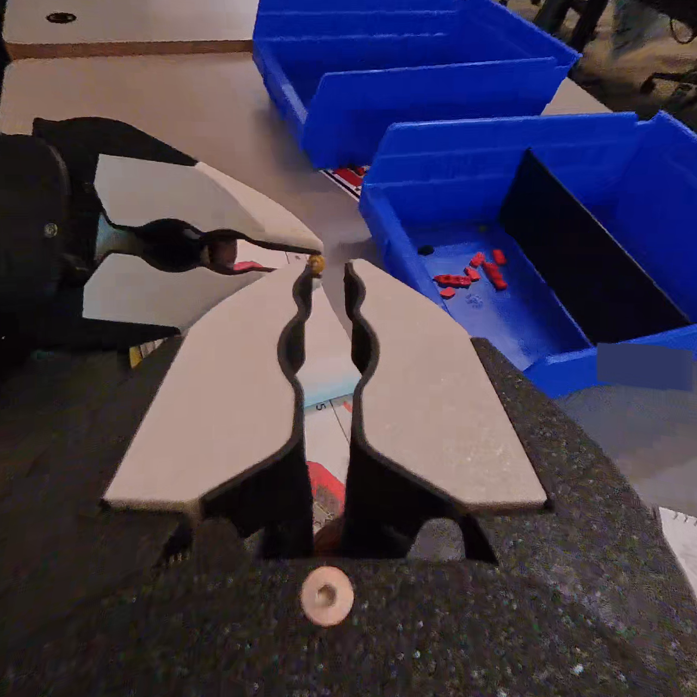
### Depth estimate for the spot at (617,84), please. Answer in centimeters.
That's 217.7 centimeters.

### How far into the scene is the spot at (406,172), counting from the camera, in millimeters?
Approximately 349 millimeters.

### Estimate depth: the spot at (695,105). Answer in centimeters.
It's 209.1 centimeters away.

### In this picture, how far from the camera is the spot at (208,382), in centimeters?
Roughly 8.4 centimeters from the viewpoint.

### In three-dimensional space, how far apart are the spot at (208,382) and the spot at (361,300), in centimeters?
About 4.1 centimeters apart.

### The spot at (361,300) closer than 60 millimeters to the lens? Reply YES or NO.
NO

